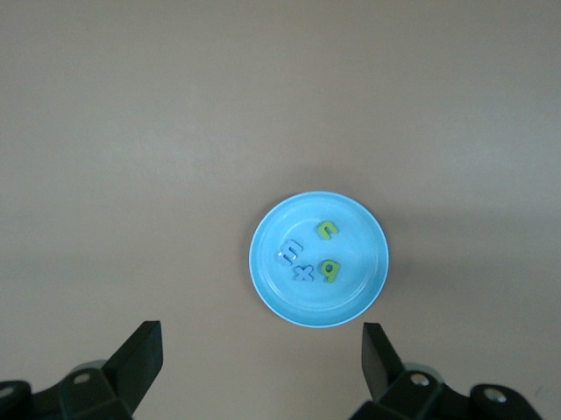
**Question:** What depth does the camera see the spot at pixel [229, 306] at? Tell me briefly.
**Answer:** Around 20.6 inches.

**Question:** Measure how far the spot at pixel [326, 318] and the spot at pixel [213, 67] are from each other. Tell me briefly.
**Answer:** Close to 15.9 inches.

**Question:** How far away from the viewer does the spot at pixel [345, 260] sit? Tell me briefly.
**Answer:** The camera is 19.9 inches from the spot at pixel [345, 260].

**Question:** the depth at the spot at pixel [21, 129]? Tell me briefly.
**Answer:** It's 19.9 inches away.

